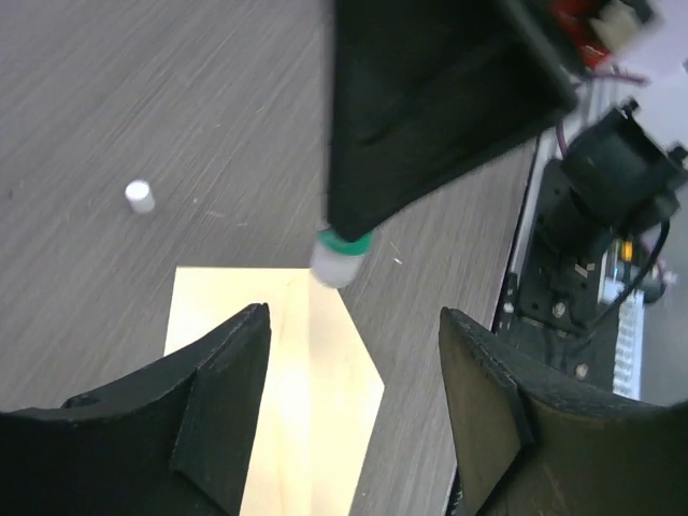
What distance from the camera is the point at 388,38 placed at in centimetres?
11.0

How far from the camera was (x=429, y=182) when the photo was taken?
131 millimetres

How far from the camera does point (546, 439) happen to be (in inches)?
2.50

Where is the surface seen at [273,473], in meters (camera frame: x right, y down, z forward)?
(-0.049, 0.151, 0.325)

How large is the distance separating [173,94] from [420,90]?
1.473 feet

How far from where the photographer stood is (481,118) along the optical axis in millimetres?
116

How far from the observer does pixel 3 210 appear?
0.408 metres

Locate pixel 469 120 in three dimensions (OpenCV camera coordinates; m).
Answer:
(0.032, -0.035, 0.117)

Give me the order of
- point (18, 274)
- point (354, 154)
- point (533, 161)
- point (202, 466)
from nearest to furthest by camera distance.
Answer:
point (202, 466), point (354, 154), point (18, 274), point (533, 161)

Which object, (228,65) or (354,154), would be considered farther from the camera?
(228,65)

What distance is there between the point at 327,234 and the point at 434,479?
9.94 inches

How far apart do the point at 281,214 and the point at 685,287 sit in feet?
1.297

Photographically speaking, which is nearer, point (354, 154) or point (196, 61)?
point (354, 154)

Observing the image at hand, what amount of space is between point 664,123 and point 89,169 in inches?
18.61

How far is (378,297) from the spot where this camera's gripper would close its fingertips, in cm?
25.4

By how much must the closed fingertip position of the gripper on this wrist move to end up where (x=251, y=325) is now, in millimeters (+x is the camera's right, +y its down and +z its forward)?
(-28, -1, -23)

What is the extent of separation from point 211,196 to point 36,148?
0.564ft

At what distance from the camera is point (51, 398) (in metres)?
0.337

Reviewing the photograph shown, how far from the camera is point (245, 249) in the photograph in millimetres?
412

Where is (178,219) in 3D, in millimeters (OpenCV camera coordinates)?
(-147, -34, 421)

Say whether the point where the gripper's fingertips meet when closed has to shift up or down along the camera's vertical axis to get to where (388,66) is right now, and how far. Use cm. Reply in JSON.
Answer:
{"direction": "up", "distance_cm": 6.6}

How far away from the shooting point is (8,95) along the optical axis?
473 mm

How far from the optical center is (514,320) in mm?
400

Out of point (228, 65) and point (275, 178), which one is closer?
point (275, 178)

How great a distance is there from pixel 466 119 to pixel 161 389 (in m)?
0.092

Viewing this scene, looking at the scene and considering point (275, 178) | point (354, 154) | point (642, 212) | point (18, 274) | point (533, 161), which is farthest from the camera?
point (533, 161)

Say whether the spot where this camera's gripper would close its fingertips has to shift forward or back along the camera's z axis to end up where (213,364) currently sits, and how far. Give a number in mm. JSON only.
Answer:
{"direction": "back", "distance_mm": 53}
